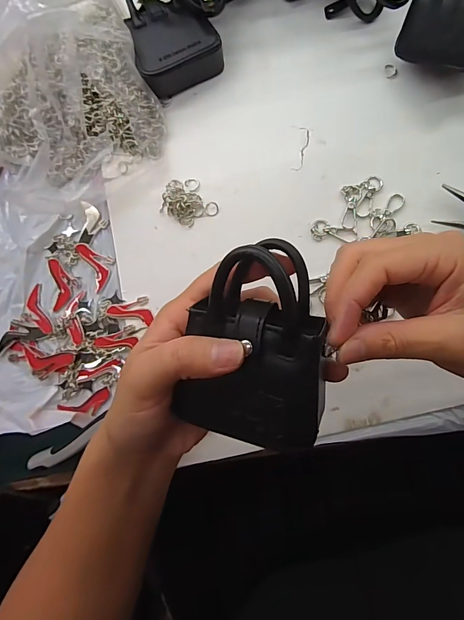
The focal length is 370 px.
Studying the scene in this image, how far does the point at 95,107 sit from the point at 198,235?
0.150 meters

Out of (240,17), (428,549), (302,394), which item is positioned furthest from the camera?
(428,549)

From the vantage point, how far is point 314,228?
311 millimetres

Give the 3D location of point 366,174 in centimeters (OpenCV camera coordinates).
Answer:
(12.3, -12.4, 29.9)

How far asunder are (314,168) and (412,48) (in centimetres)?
13.0

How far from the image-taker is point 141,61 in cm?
30.4

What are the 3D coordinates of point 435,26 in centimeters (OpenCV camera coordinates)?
(16.3, -22.9, 23.9)

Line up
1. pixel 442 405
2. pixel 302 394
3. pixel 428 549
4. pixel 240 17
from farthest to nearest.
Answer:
1. pixel 428 549
2. pixel 240 17
3. pixel 442 405
4. pixel 302 394

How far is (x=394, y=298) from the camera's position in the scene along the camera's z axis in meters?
0.208

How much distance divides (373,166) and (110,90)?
0.251m

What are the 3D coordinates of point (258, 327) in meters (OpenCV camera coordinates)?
(0.015, 0.006, 0.177)

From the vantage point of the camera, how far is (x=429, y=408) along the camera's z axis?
292 mm

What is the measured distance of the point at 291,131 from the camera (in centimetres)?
31.5

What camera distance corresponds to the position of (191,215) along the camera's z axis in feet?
1.097

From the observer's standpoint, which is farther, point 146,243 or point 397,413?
point 146,243

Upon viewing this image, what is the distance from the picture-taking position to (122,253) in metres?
0.352

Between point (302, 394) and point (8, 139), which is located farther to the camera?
point (8, 139)

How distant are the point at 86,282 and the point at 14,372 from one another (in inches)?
3.87

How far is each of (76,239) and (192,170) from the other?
0.124 m

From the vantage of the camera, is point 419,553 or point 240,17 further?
point 419,553

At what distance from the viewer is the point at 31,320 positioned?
0.371m

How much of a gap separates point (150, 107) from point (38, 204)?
0.127 metres

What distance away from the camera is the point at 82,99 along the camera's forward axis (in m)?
0.336
